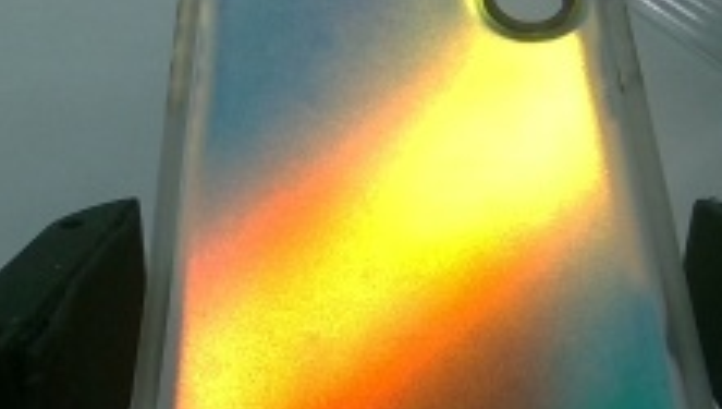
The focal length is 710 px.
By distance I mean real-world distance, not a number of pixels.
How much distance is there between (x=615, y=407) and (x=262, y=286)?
4.5 centimetres

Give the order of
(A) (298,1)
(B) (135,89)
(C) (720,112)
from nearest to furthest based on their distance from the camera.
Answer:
1. (A) (298,1)
2. (B) (135,89)
3. (C) (720,112)

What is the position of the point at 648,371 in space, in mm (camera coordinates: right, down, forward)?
(34, 20, 83)

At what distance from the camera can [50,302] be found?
7.2 centimetres

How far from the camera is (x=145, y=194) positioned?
200mm

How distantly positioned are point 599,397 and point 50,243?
0.220 feet

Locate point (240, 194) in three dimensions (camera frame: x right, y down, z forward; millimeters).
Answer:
(-16, -1, 96)

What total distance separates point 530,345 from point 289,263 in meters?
0.03

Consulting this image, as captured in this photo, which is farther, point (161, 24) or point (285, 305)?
point (161, 24)

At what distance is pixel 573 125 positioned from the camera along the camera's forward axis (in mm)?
97

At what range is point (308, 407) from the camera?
0.08 metres

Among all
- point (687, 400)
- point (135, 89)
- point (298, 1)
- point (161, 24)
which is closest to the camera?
point (687, 400)

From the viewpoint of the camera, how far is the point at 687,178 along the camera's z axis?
0.24m

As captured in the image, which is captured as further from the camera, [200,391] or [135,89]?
[135,89]

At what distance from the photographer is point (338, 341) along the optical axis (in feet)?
0.28

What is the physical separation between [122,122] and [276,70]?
126 millimetres

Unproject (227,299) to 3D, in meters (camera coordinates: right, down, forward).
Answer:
(-0.017, 0.012, 0.090)

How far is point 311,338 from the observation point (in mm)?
87

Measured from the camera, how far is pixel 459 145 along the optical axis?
96 mm

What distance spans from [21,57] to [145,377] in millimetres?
173

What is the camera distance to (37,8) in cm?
23.8

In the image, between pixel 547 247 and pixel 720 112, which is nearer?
pixel 547 247

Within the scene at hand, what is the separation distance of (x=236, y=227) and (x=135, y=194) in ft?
0.38
